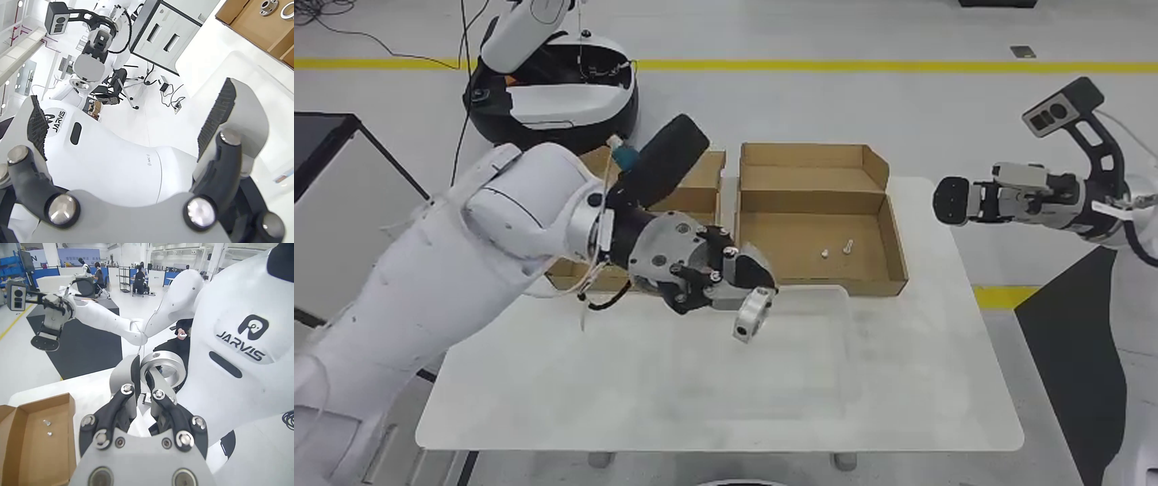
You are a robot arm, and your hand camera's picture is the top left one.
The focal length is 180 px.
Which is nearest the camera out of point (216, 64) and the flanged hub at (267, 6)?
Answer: The flanged hub at (267, 6).
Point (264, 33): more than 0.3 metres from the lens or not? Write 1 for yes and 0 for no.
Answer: 1
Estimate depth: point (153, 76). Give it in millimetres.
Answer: 3299 millimetres.
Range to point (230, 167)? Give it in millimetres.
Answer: 72 millimetres.
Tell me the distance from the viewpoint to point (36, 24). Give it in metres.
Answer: 4.720 metres.
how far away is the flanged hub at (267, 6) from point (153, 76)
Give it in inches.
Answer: 112.3 inches.
